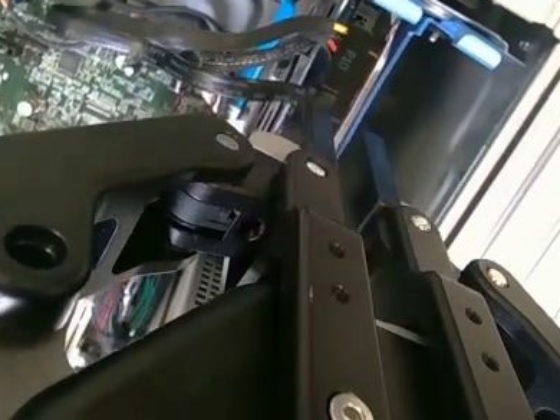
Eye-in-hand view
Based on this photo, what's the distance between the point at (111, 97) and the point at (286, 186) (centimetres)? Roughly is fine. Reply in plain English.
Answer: Close to 25 centimeters.
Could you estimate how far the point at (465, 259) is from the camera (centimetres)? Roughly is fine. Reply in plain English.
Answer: Somewhere near 40 centimeters.
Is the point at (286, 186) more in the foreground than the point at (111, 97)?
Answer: yes
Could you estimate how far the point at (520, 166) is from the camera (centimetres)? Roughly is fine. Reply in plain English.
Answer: 37 centimeters, roughly.
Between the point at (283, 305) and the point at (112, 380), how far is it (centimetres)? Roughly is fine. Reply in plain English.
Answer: They're about 3 centimeters apart.
